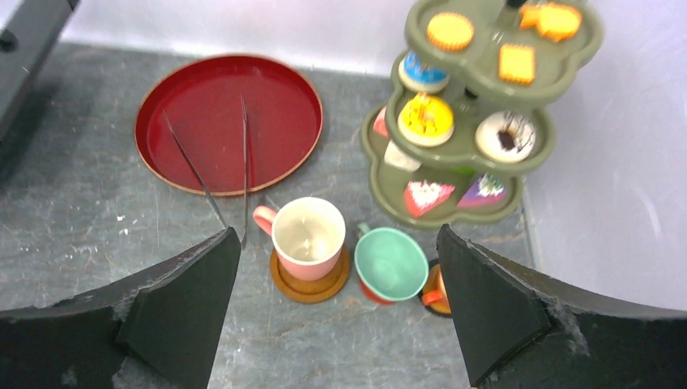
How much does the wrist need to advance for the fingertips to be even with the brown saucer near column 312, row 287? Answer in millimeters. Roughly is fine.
116
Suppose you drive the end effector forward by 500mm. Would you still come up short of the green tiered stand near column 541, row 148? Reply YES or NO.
NO.
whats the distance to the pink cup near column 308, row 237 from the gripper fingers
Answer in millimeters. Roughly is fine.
321
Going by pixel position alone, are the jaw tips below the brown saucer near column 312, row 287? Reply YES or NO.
NO.
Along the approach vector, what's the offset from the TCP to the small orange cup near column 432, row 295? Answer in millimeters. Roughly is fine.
94
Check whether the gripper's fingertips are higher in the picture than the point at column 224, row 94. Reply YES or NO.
NO.
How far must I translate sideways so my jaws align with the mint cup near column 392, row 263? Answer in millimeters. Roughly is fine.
right by 72
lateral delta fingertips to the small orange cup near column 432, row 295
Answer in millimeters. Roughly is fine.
right by 112
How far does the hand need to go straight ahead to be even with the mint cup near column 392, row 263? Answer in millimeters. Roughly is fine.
152
